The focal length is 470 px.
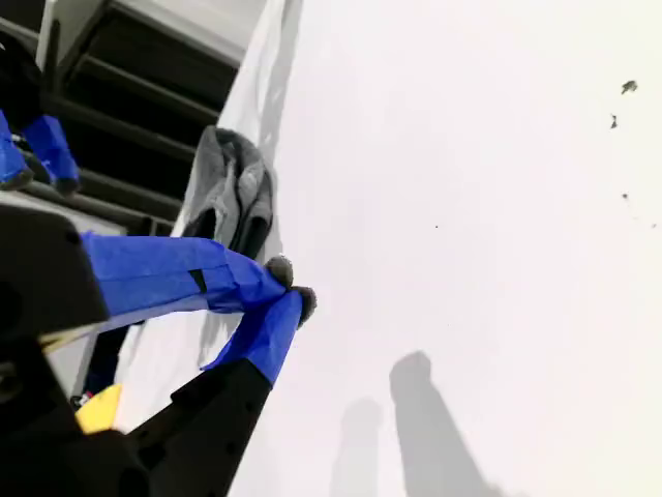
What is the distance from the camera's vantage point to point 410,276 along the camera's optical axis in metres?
0.170

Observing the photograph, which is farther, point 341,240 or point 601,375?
point 341,240

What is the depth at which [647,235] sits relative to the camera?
101 millimetres

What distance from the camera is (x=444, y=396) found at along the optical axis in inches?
5.46

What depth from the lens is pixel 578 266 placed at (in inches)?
4.46

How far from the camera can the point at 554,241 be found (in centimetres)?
12.1

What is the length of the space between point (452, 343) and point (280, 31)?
18.16 inches

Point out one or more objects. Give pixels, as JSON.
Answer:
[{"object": "towel", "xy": [237, 187]}]

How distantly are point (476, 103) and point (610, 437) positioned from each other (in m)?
0.114

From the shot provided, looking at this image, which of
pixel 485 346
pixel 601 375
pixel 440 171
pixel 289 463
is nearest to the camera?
pixel 601 375

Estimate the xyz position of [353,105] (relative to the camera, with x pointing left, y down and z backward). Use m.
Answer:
(-0.010, -0.081, -0.265)

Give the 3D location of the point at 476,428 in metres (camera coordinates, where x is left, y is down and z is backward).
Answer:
(-0.038, 0.048, -0.126)

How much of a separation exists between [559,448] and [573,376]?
0.016 metres

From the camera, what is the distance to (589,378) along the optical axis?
0.339ft

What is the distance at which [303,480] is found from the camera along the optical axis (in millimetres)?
194

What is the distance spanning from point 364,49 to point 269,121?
0.579 feet

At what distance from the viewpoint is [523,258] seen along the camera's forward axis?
12.8 centimetres

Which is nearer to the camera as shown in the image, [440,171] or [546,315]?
[546,315]
